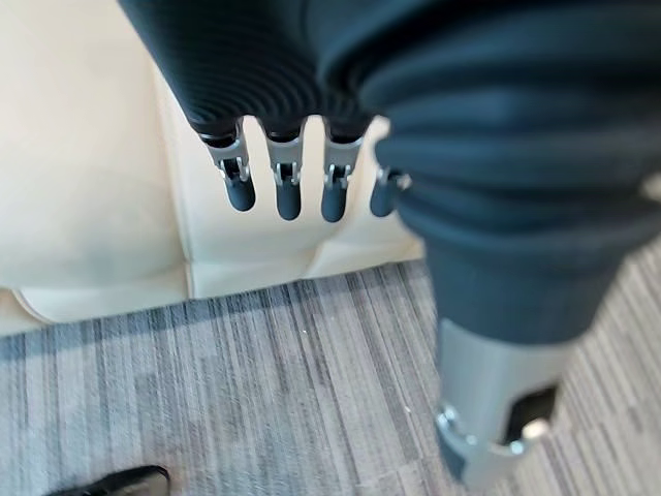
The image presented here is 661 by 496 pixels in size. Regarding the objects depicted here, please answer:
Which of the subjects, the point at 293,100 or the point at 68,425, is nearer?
the point at 293,100

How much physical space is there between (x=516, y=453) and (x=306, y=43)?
0.315 ft

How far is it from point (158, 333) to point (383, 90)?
0.704 m

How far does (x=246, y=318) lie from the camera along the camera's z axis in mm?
686

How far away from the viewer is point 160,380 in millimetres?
617

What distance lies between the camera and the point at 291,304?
718 millimetres

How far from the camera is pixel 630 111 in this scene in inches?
1.63

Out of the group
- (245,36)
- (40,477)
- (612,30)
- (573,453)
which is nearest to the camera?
(612,30)

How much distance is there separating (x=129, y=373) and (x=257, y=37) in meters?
0.709

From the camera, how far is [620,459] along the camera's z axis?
29.89 inches

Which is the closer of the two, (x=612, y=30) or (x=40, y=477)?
(x=612, y=30)

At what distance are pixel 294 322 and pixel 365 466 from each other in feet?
1.037

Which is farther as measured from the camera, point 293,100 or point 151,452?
point 151,452

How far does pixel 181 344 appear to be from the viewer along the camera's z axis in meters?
0.643

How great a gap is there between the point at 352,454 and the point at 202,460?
0.919ft

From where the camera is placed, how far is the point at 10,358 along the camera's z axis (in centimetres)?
58.3

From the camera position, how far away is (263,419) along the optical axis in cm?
63.0

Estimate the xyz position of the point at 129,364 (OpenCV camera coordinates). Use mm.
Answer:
(-395, 185, 616)

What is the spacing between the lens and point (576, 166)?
0.044m

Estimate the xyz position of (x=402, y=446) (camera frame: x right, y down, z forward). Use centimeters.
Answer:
(13.3, 37.1, 66.7)

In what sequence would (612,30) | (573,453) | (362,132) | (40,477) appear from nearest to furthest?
1. (612,30)
2. (362,132)
3. (40,477)
4. (573,453)

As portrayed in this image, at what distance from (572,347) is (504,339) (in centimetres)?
1.3

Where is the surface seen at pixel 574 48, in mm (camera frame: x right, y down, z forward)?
(30, -27, 40)
